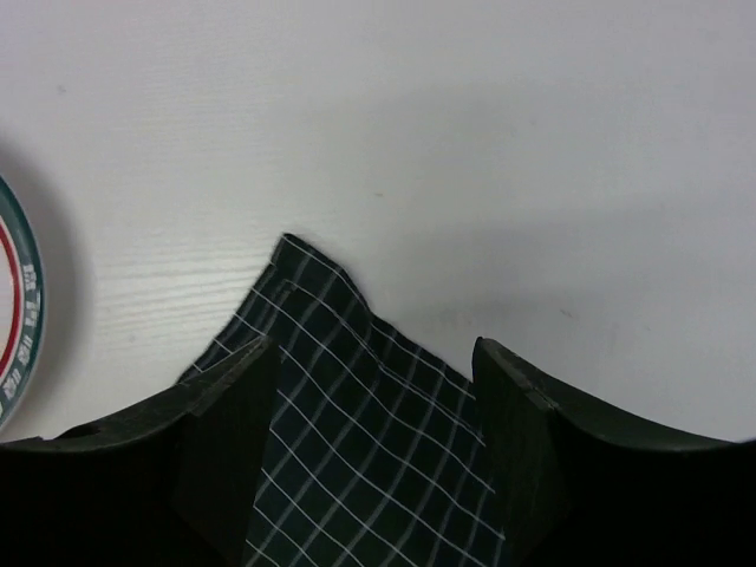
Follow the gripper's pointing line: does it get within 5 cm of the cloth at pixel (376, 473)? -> No.
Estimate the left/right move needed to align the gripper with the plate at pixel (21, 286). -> 17.6 cm to the left.
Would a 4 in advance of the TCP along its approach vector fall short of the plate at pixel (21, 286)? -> No.
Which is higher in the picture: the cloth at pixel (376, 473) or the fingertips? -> The fingertips.
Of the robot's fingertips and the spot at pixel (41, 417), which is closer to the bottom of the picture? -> The spot at pixel (41, 417).
